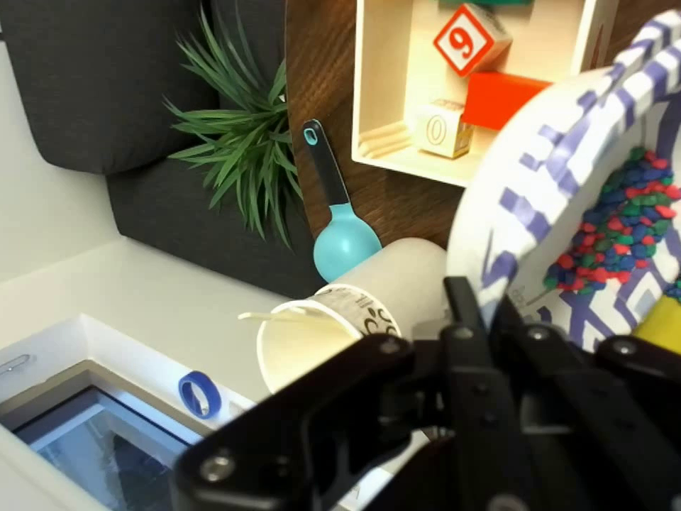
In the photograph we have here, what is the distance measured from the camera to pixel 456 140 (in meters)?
0.330

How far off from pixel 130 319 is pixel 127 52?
0.566 metres

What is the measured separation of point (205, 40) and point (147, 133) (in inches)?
9.41

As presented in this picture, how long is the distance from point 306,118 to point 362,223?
0.099 meters

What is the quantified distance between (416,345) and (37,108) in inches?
51.80

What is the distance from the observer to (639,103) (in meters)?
0.136

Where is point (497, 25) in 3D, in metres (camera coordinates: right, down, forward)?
(0.094, -0.137, 0.305)

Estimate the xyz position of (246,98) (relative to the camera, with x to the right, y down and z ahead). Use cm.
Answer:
(-18.9, -31.9, 107.4)

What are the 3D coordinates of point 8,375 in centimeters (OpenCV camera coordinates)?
(-68.6, 25.0, 113.2)

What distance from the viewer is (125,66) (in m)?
1.086

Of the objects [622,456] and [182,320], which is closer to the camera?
[622,456]

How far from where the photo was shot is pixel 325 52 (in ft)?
1.313

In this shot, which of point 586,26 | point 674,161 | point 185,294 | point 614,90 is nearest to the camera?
point 614,90

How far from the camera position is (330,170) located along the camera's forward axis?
428mm

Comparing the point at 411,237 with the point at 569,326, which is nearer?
the point at 569,326

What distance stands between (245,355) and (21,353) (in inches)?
18.58

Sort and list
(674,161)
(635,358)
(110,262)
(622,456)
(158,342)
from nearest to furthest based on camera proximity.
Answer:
(622,456) < (635,358) < (674,161) < (158,342) < (110,262)

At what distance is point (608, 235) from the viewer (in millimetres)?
201

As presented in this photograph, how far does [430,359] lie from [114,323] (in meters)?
1.190

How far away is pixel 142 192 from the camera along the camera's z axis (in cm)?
140.0

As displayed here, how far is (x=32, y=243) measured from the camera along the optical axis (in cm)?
135.3

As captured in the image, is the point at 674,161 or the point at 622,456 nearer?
the point at 622,456

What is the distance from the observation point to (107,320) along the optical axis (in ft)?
3.932
